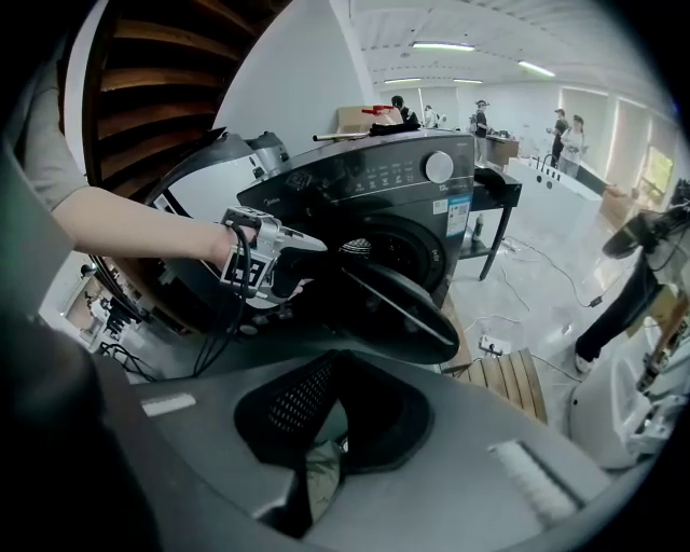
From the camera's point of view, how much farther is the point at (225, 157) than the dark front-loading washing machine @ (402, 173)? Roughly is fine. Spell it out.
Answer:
eighteen centimetres
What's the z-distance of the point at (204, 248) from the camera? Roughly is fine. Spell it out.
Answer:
eighteen centimetres
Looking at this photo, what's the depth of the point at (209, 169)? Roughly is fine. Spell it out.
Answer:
forty-three centimetres
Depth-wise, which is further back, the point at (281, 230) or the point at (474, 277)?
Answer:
the point at (474, 277)
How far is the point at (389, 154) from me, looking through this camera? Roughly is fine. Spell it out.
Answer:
twenty-seven centimetres
